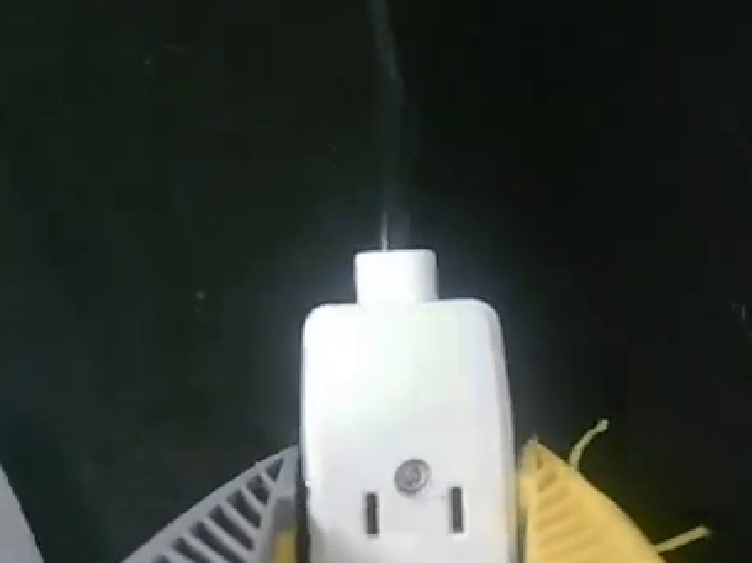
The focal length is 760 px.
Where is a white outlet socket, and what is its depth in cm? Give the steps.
Pixel: (409, 375)
Edge pixels: (304, 456), (512, 442)
Size in pixels = √((512 − 304)² + (456 − 442)²) = 208 px
True size ≈ 3.2 cm
Depth = focal length × true size ÷ size in pixels = 760 × 3.2 ÷ 208 = 11.7 cm
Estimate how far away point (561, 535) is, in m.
0.11
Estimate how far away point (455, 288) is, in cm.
16.0
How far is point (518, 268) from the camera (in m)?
0.16
